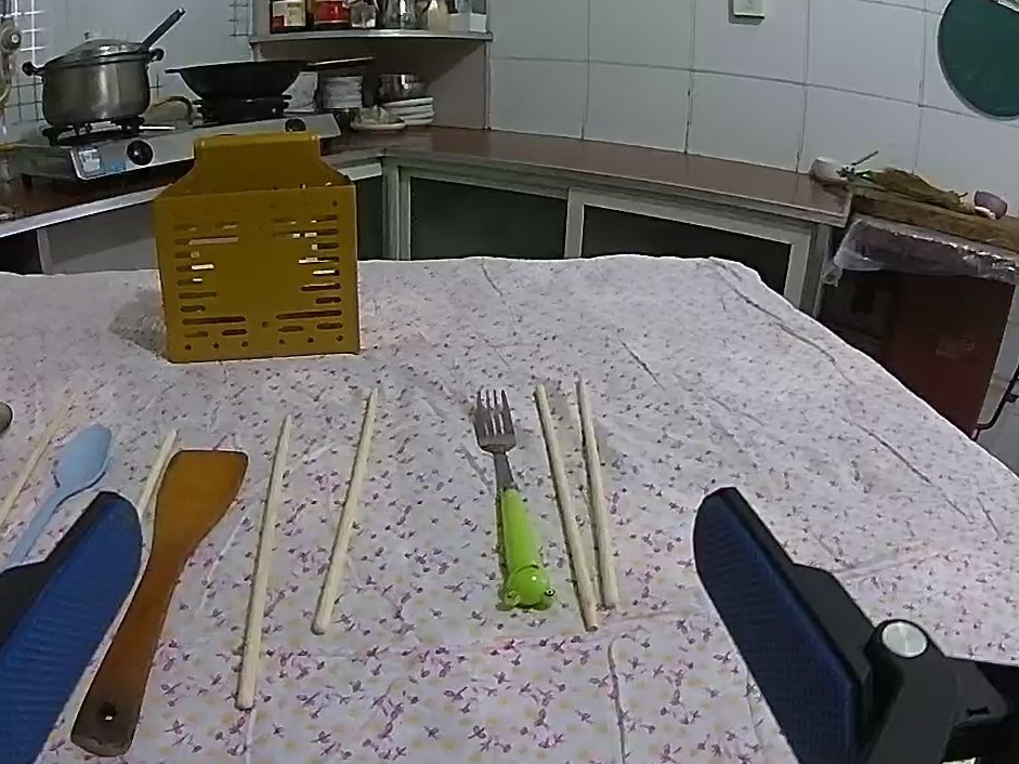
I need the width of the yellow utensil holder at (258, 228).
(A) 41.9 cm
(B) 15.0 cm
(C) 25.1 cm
B
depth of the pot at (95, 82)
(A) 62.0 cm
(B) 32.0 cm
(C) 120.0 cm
C
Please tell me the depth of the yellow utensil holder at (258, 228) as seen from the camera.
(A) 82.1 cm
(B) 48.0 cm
B
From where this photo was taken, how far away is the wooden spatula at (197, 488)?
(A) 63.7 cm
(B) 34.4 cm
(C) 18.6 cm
B
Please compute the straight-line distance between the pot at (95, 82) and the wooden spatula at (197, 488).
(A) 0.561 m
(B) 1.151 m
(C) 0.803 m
B
